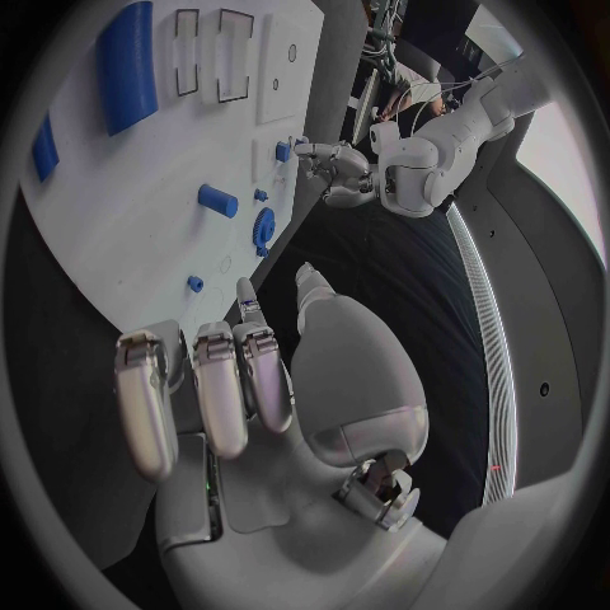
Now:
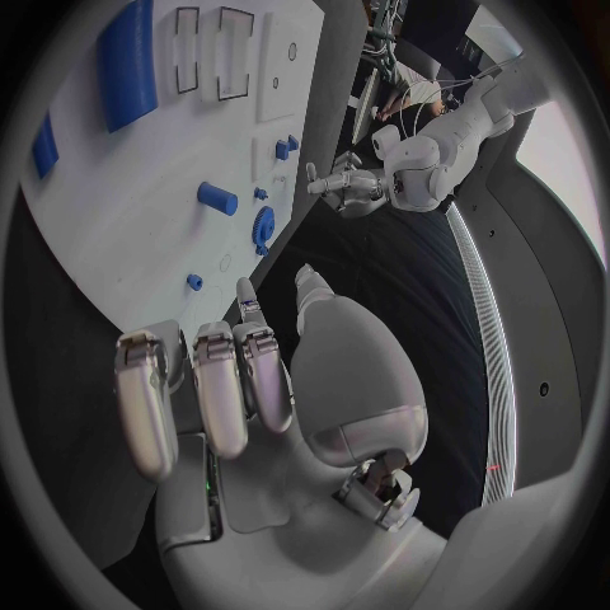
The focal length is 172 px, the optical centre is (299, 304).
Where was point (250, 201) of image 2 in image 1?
[251, 203]
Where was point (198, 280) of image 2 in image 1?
[199, 281]
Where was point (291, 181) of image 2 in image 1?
[291, 182]
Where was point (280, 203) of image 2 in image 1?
[280, 205]
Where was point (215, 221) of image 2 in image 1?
[215, 223]
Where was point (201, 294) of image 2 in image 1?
[201, 295]
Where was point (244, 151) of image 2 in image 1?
[244, 153]
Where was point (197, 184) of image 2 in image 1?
[197, 187]
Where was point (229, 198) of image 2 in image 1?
[229, 201]
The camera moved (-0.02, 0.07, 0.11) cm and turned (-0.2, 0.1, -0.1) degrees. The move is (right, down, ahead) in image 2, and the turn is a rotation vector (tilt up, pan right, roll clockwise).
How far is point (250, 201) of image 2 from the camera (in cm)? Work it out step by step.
In image 1: (251, 203)
Lens distortion: too large to triangulate
Depth ≈ 23.2 cm
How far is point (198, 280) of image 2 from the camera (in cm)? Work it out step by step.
In image 1: (199, 281)
Lens distortion: too large to triangulate
Depth ≈ 15.8 cm
